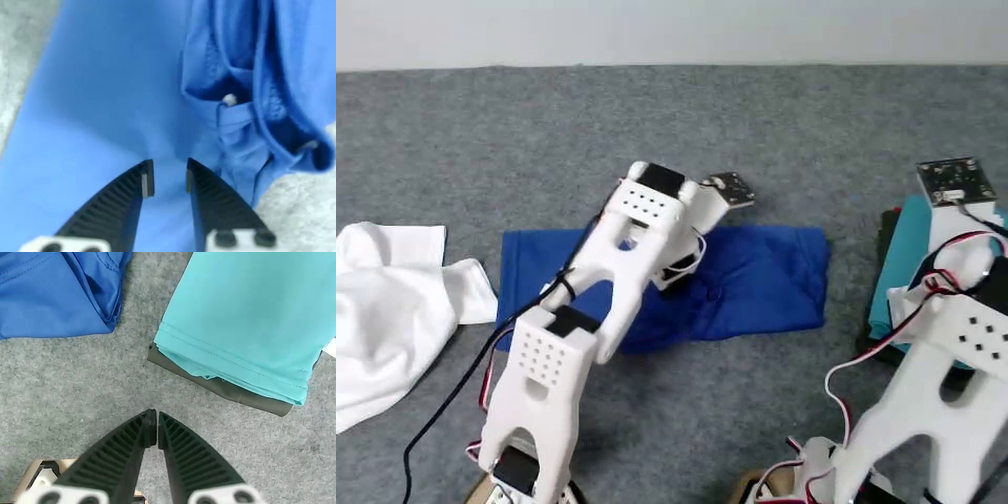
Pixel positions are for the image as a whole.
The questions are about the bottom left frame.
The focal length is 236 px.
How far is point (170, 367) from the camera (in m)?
0.233
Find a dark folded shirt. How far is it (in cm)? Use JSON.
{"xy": [226, 389], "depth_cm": 23.9}
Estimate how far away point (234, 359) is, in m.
0.206
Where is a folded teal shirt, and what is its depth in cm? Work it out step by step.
Pixel: (252, 321)
Opposite edges: (180, 280), (326, 345)
Apparent size = sqrt((326 - 180)**2 + (345 - 280)**2) = 160 px
Real size ~ 13.4 cm
Distance = focal length * real size / apparent size = 236 * 13.4 / 160 = 19.8 cm
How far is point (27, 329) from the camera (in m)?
0.207
